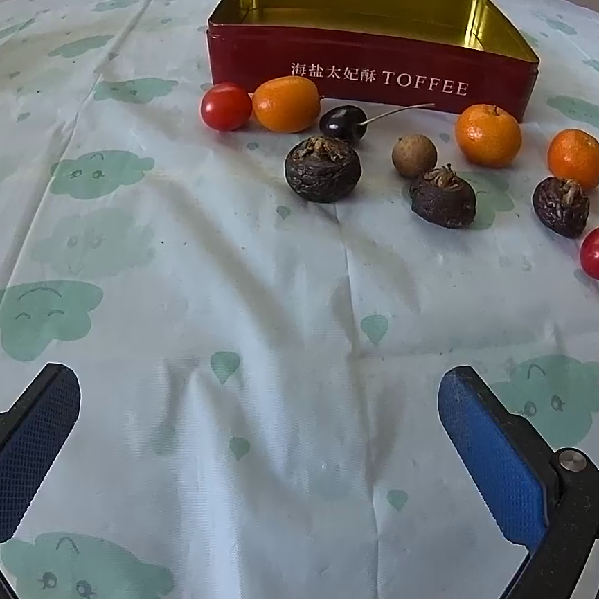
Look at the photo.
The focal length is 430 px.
**If this photo were printed on thin paper and viewed through the back against a light, would the cherry tomato at pixel (225, 106) appear to the left or right of the longan?
A. left
B. right**
B

**Was the camera aimed too far right to have the longan centred?
A. no
B. yes**
A

**If a sheet slid horizontally across the camera's lens and covered the dark cherry at pixel (343, 122) before the cherry tomato at pixel (225, 106), which side did it come in from, right or left?
A. right
B. left**
A

